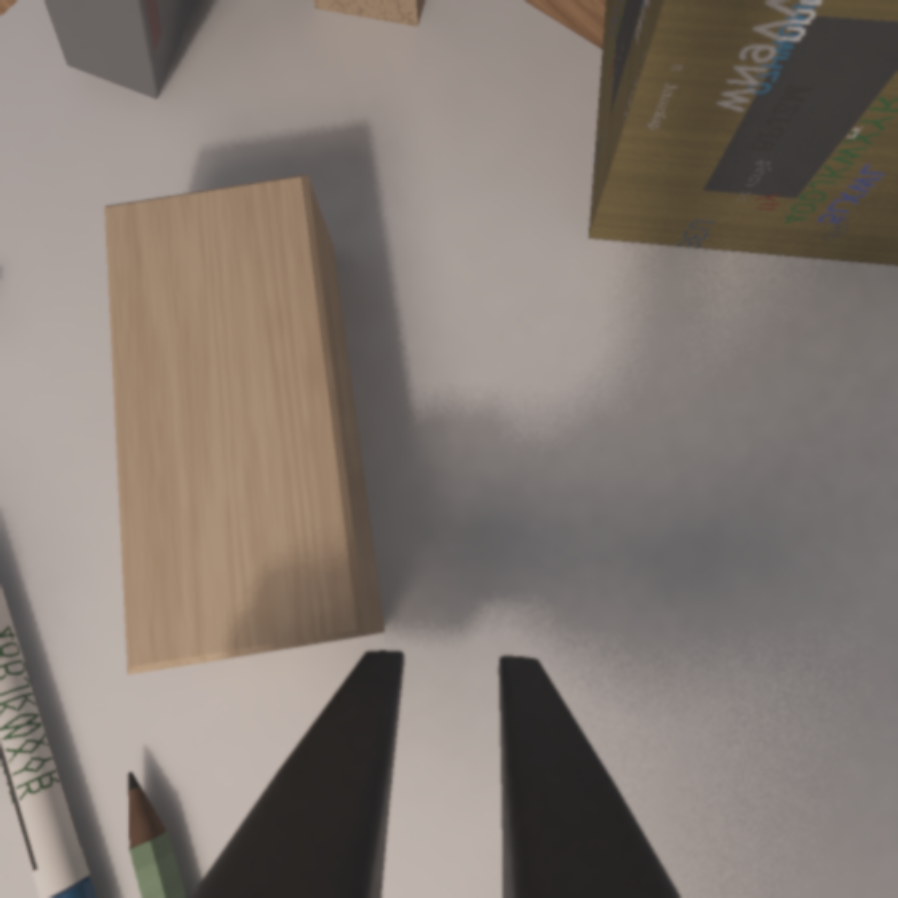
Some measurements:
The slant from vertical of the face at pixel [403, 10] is 0°.
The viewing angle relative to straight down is 13°.
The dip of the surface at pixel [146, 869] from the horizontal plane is 0°.
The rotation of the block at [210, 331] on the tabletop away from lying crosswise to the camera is 81°.
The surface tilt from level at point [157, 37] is 72°.
